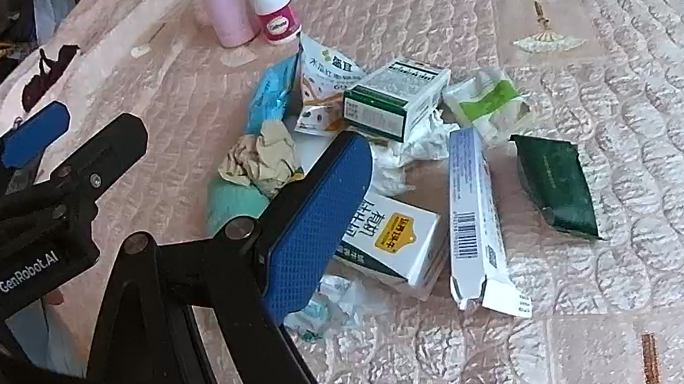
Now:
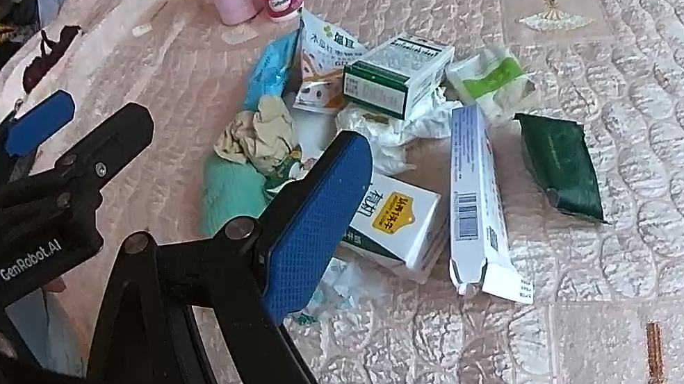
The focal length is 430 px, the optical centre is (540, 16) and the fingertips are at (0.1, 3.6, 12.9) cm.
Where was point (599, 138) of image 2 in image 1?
[593, 157]
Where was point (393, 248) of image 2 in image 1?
[395, 267]
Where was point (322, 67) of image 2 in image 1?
[321, 90]
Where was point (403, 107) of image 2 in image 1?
[402, 131]
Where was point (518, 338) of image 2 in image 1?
[517, 351]
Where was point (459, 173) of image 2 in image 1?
[458, 194]
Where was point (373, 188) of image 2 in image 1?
[375, 209]
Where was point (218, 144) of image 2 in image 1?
[222, 167]
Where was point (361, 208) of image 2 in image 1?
[364, 228]
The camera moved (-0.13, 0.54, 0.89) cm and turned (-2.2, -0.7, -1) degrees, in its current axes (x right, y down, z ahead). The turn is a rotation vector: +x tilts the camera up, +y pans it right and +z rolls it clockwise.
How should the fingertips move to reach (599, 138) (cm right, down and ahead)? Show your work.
In image 1: (593, 157)
Lens distortion: small
Without the rotation = (593, 157) rotated by (2.2, 0.7, 1) degrees = (595, 140)
Shift in x = 595 - 599 = -4 px, too small to triangulate
Estimated depth ≈ 29.8 cm
Right of the camera ≈ 4.2 cm
Down from the camera ≈ 8.8 cm
From the fingertips = (right, down, depth) - fingertips = (4.2, 8.8, 29.8) - (0.1, 3.6, 12.9) = (4.1, 5.2, 16.9) cm
Would the fingertips close on that exact spot? no
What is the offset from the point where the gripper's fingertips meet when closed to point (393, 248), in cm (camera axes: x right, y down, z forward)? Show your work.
In image 1: (395, 267)
Lens distortion: too large to triangulate
Estimated depth ≈ 19.1 cm
Right of the camera ≈ -7.7 cm
Down from the camera ≈ 12.2 cm
From the fingertips = (right, down, depth) - fingertips = (-7.7, 12.2, 19.1) - (0.1, 3.6, 12.9) = (-7.8, 8.6, 6.2) cm
Would the fingertips close on that exact spot? no
